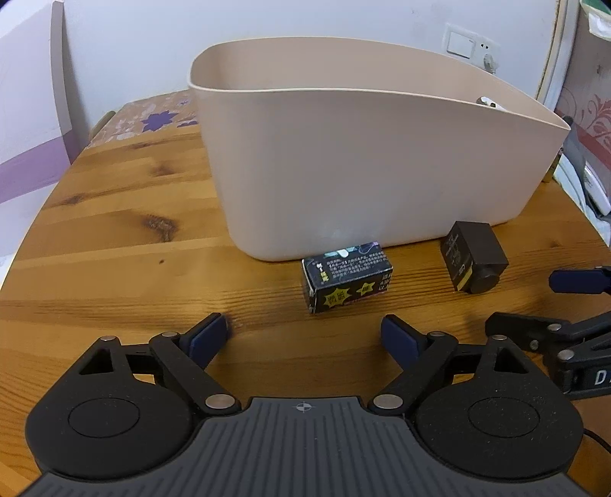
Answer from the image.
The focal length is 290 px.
Given the bin at (363, 172) and the box at (348, 281), return the one farther from the camera. Format: JSON
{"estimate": "box"}
I need the width of the box at (348, 281). Answer in centimetres. Format: JSON
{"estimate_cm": 3.2}
What distance separates the bin at (363, 172) from the box at (348, 281)? Answer in centimetres. Format: JSON
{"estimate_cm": 6.0}
